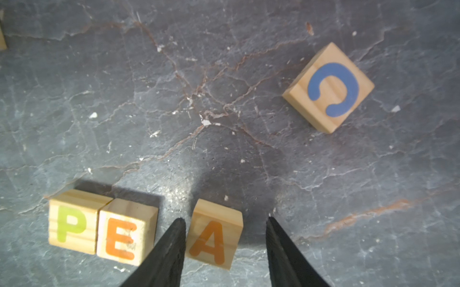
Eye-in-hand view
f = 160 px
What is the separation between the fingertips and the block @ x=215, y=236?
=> Roughly 9 mm.
